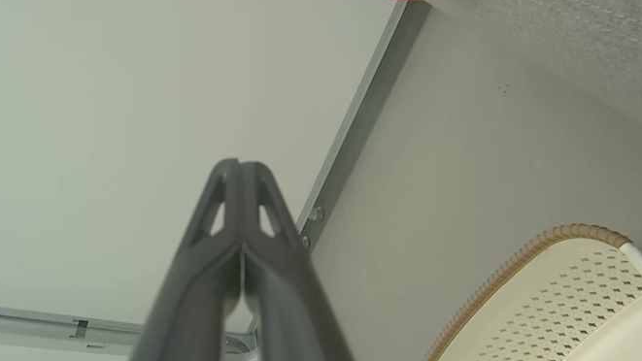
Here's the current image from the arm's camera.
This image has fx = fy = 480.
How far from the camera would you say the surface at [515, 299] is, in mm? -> Approx. 491mm
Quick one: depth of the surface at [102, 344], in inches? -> Approx. 38.6in
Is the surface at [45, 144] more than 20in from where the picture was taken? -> Yep
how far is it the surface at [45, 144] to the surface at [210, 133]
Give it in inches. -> Approx. 12.3in
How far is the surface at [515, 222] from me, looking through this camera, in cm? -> Approx. 66.5cm
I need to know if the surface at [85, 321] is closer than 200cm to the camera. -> Yep
